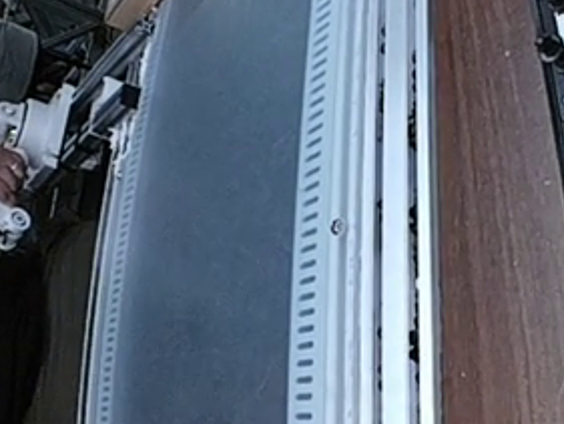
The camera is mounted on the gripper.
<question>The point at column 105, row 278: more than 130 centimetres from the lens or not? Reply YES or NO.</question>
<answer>NO</answer>
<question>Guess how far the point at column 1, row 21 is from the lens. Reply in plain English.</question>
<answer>257.3 centimetres, roughly.</answer>
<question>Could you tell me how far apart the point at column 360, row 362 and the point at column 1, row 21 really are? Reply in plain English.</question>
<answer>Best guess: 263.0 centimetres.</answer>
